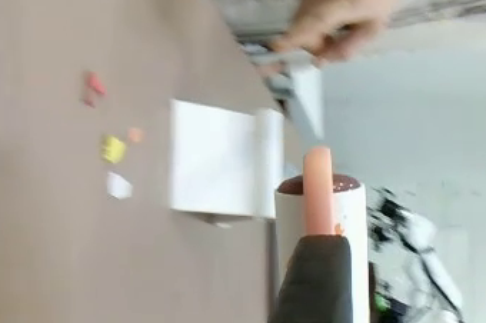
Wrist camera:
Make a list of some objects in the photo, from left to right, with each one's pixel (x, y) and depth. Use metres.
1. yellow block: [113, 149]; 0.362 m
2. white paper piece: [119, 187]; 0.370 m
3. white paper piece: [225, 162]; 0.492 m
4. white paper piece: [306, 110]; 1.496 m

